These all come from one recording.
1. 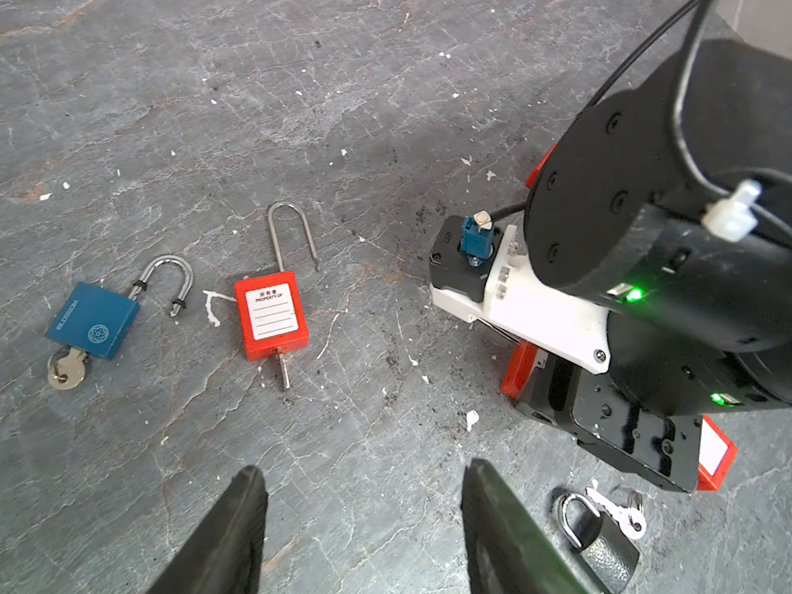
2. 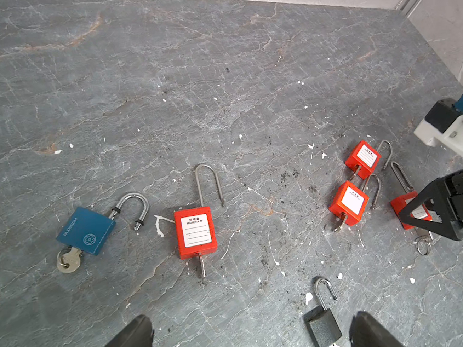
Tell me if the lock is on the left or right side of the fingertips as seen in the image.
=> right
